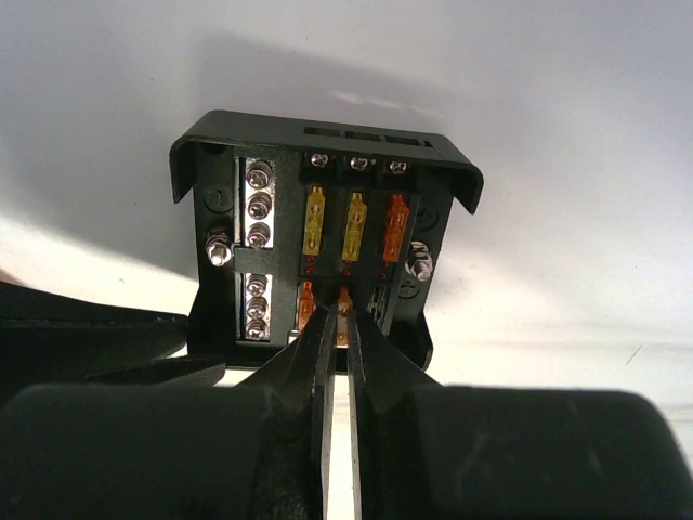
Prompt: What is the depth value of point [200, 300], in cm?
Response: 15.2cm

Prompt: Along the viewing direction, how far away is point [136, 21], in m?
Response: 0.121m

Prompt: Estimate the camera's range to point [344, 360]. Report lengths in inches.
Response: 3.6in

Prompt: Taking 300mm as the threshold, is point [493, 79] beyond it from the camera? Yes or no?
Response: no

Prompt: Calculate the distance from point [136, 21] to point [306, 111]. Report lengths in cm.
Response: 5.4cm

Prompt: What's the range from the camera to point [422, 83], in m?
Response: 0.135m

